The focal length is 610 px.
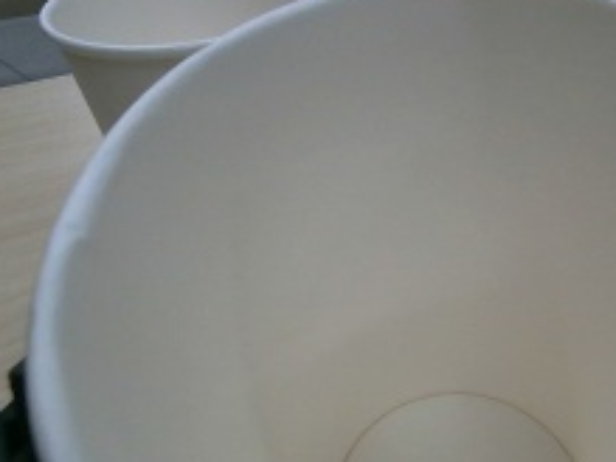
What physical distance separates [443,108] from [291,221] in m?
0.032

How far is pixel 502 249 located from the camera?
0.114 metres

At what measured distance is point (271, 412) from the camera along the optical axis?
0.110 metres

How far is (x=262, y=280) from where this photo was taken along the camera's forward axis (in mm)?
102

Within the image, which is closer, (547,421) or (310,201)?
(310,201)

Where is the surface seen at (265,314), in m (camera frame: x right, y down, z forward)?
(-0.007, 0.014, 0.104)

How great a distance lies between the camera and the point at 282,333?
4.27 inches

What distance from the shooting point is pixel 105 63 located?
0.178 metres

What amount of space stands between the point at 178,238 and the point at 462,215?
0.052 m

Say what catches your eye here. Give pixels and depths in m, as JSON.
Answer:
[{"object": "held cup", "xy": [479, 316], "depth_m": 0.125}, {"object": "upright cup", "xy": [170, 26], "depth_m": 0.238}]

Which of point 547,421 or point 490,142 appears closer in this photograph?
point 490,142

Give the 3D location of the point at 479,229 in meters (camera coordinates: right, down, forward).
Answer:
(0.033, 0.000, 0.113)

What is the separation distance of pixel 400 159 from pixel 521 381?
6.1cm

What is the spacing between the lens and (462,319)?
0.127 m

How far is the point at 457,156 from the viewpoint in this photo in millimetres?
105

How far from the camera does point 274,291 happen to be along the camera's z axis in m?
0.104

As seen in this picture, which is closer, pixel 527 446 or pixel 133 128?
pixel 133 128

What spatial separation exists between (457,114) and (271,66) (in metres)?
0.032
